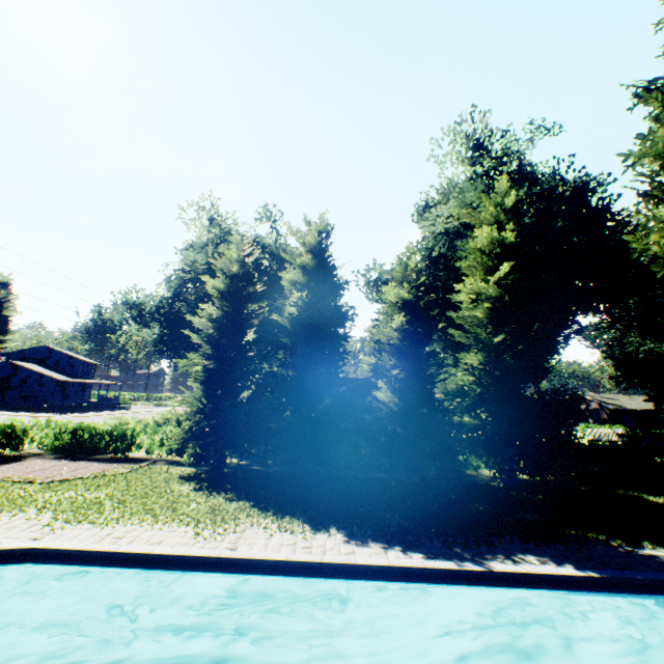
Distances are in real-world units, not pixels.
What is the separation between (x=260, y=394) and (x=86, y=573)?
29.9 ft

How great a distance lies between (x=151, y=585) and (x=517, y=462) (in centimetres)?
1551

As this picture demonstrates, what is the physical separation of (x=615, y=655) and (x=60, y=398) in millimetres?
66694

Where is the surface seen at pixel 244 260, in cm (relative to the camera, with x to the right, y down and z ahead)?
(-479, -388, 1814)

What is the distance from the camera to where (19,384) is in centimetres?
4728

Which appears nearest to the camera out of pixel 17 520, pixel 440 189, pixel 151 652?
pixel 151 652

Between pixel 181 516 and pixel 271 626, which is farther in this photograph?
pixel 181 516

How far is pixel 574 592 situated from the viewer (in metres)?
8.03

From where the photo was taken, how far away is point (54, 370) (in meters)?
55.3

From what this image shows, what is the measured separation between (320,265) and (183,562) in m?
13.4

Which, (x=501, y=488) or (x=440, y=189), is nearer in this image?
(x=501, y=488)

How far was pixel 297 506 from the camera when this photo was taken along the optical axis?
11984 mm

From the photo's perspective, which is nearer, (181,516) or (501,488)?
(181,516)

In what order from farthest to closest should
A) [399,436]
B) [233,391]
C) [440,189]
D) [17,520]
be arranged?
[440,189] > [233,391] > [399,436] > [17,520]

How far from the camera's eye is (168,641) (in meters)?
7.73

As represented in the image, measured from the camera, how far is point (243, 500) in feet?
39.9

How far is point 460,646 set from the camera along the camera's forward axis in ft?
25.5

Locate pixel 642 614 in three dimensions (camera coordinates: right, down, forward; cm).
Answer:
(745, 678, 796)

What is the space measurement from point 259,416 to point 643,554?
14.8 m

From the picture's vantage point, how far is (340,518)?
1109 cm

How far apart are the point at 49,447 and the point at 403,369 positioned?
2071 cm

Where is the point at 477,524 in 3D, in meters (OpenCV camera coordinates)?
(4.84, 6.39, 11.02)

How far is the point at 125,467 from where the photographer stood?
16391 millimetres
